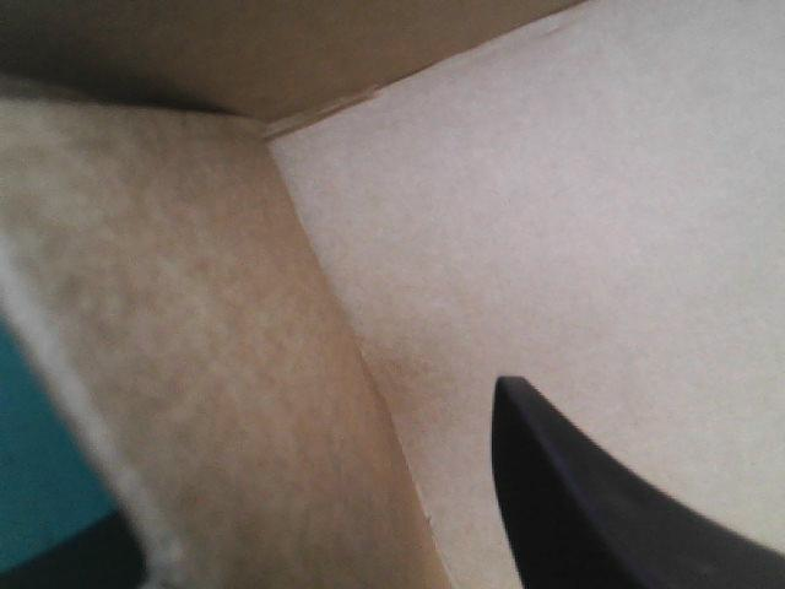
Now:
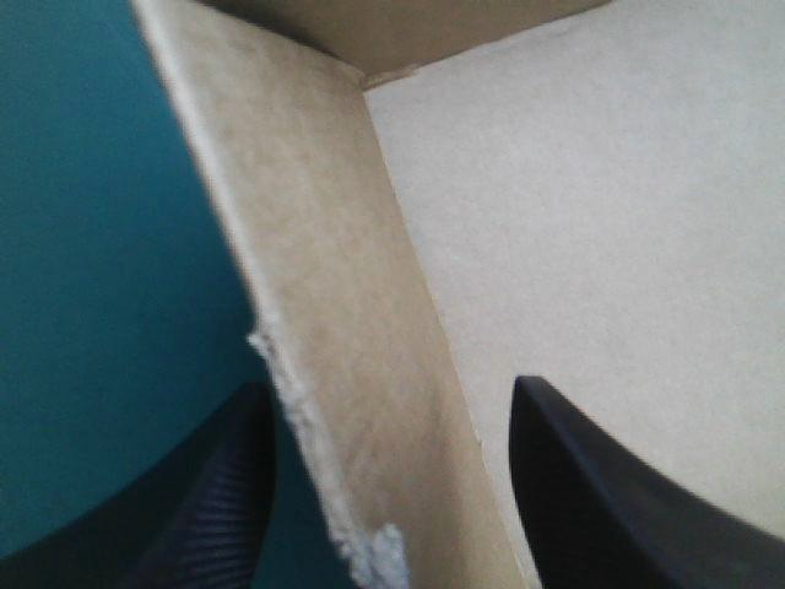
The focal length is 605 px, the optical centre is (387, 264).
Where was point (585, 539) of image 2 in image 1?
on the gripper
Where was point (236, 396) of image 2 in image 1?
on the gripper
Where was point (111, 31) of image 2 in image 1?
out of view
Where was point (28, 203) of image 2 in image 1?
out of view
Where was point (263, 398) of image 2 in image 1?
on the gripper
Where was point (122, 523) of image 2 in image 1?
on the gripper
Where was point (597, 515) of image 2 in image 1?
on the gripper
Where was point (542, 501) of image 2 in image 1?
on the gripper
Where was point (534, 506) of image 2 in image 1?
on the gripper
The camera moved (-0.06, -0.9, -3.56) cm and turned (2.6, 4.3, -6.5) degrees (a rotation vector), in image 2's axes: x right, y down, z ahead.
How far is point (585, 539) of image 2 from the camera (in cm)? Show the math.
Match in image 1: it moves with the camera, so can't triangulate
Depth by eye ≈ 8.1 cm
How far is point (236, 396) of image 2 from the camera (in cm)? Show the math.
Match in image 1: it moves with the camera, so can't triangulate
Depth by eye ≈ 10.7 cm
